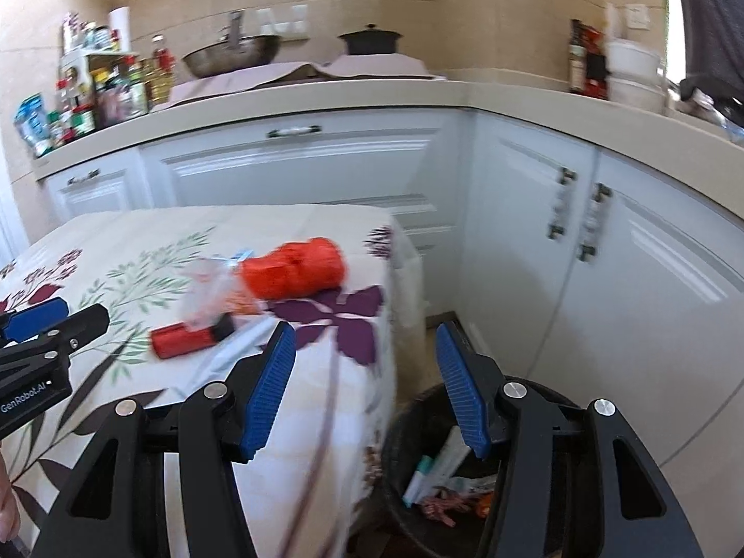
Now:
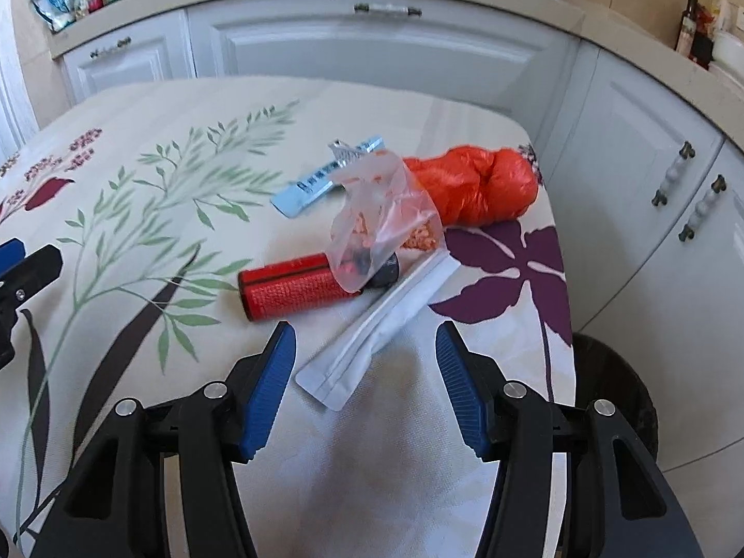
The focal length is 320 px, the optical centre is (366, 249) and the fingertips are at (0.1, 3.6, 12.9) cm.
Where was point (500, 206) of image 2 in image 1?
[311, 279]
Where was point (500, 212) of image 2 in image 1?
[314, 283]
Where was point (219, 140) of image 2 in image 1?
[159, 260]
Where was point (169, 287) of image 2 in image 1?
[121, 346]
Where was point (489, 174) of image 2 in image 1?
[300, 258]
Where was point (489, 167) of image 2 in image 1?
[301, 254]
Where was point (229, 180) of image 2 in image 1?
[161, 286]
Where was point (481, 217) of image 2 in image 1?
[300, 289]
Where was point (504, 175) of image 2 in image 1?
[308, 257]
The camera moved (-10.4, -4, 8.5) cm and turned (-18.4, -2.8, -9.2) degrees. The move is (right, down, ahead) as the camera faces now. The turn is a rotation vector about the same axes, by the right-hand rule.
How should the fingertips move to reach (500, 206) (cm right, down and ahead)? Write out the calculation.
Same point in image 1: (311, 279)
Lens distortion: small
With the camera's turn undone = (311, 279) rotated by (18.4, 2.8, 9.2) degrees = (330, 167)
Disparity in x = 330 - 500 = -170 px
Pixels from centre = 330 - 366 = -36 px
Depth = (focal length × move right - pixels from centre × move ahead) / disparity = (320 × (-10.4) - (-36) × 8.5) / (-170) = (-3328 - (-306)) / (-170) = -3022 / (-170) = 17.8 cm
Right of the camera ≈ 8.0 cm
Down from the camera ≈ -2.6 cm
Offset = (right, down, depth) - fingertips = (8.0, -2.6, 17.8) - (0.1, 3.6, 12.9) = (7.9, -6.2, 4.9) cm
Between the fingers? no
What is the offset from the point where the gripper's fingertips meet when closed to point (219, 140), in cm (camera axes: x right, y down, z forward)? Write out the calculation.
Same point in image 1: (159, 260)
Lens distortion: too large to triangulate
Estimated depth ≈ 24.4 cm
Right of the camera ≈ -12.6 cm
Down from the camera ≈ -9.4 cm
Offset = (right, down, depth) - fingertips = (-12.6, -9.4, 24.4) - (0.1, 3.6, 12.9) = (-12.7, -13.0, 11.5) cm
Between the fingers? no
